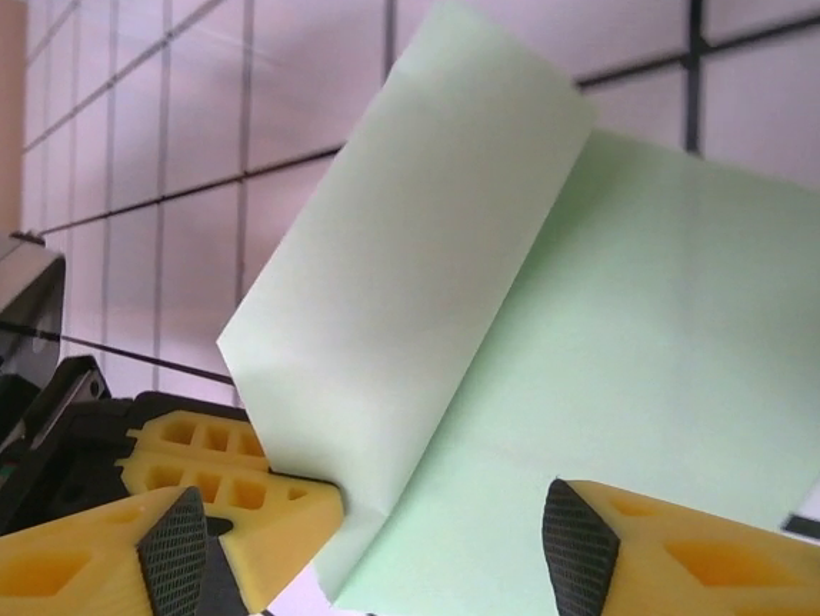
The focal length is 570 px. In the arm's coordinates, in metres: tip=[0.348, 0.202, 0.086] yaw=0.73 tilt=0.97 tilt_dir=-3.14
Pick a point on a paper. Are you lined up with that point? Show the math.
Paper: pixel (352, 342)
Spot straight below the gripper: (594, 459)
Offset right in the image ≈ -0.036 m
Offset up in the image ≈ 0.030 m
Image right, in the arm's axes = (cos(yaw), sin(yaw)) = (cos(0.73), sin(0.73)) = (0.745, 0.667)
Image up, in the arm's axes = (-sin(yaw), cos(yaw)) = (-0.667, 0.745)
Move = offset right × image right + offset up × image up = -0.036 × (0.745, 0.667) + 0.030 × (-0.667, 0.745) = (-0.047, -0.002) m
Target = tip + move = (0.348, 0.202) + (-0.047, -0.002) = (0.301, 0.200) m
Length of the move = √((-0.047)² + (-0.002)²) = 0.047 m
Lined up (within 0.02 m)? 0.047 ≥ 0.02, so no
